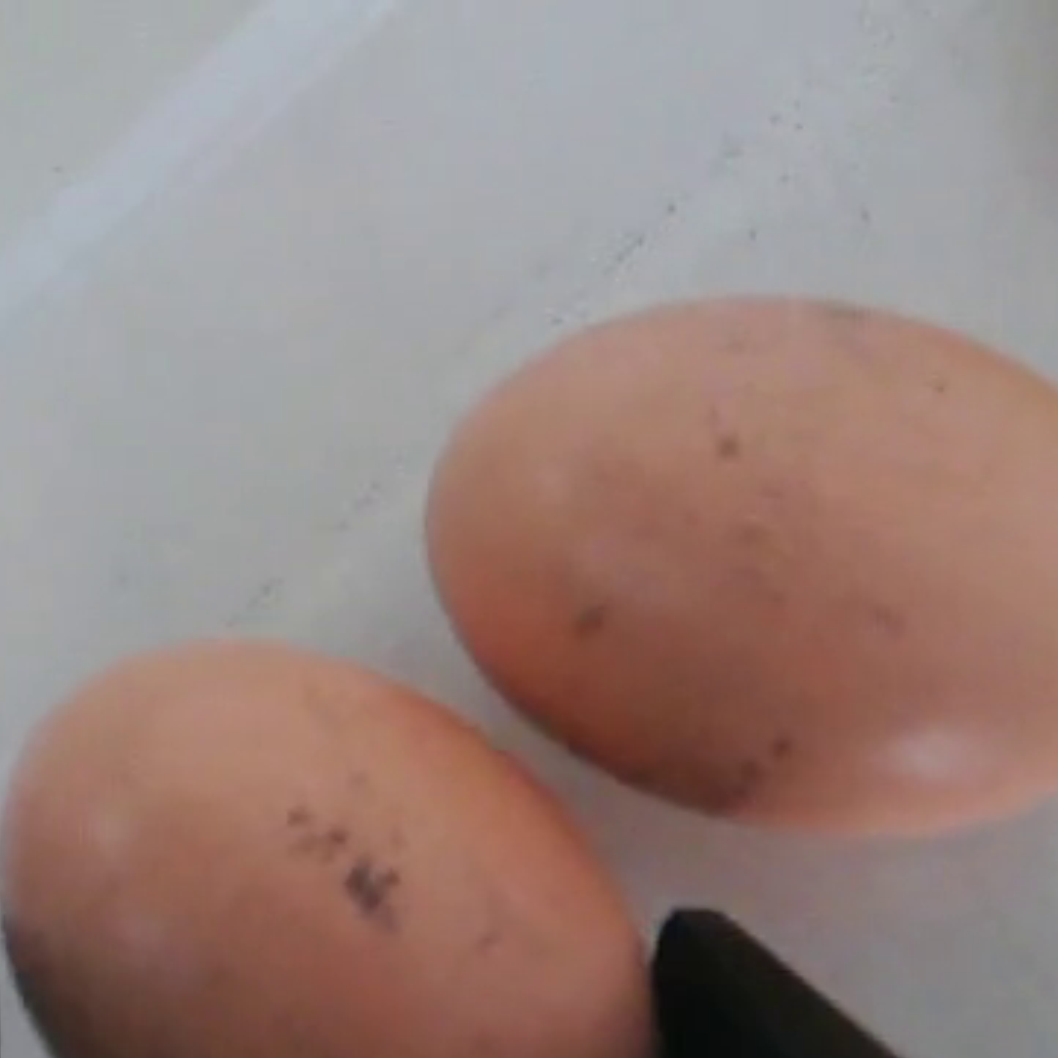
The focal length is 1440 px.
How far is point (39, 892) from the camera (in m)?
0.10
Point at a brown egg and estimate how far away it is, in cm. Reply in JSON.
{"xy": [807, 564], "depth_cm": 10.7}
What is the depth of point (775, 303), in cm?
12.5
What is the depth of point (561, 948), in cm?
9.9
